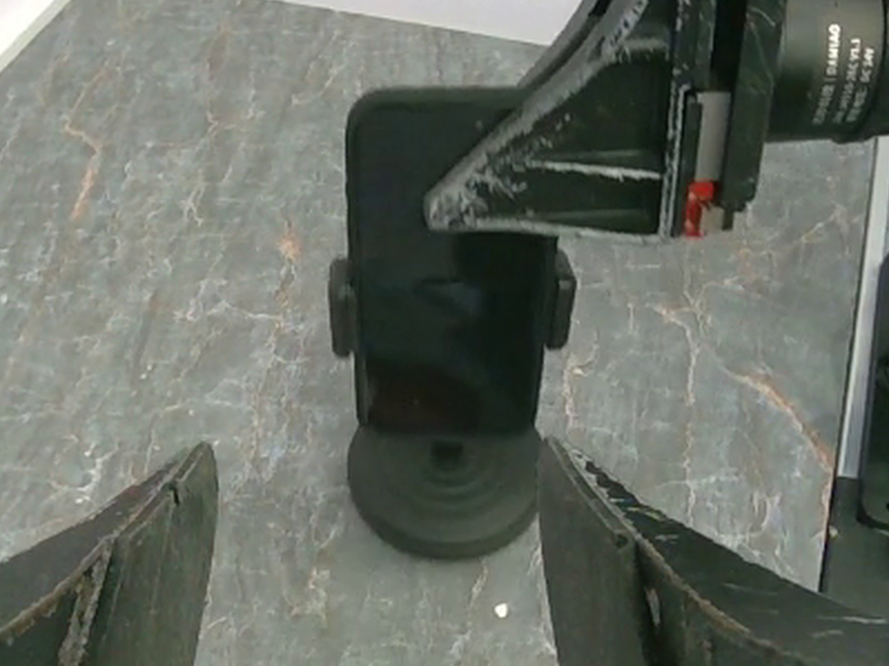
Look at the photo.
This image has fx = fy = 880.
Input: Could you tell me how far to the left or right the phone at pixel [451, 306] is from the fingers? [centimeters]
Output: right: 2.5
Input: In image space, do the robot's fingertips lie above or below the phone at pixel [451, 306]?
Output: below
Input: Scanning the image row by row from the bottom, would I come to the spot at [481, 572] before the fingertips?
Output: yes
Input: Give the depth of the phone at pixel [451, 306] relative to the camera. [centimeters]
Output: 32.3
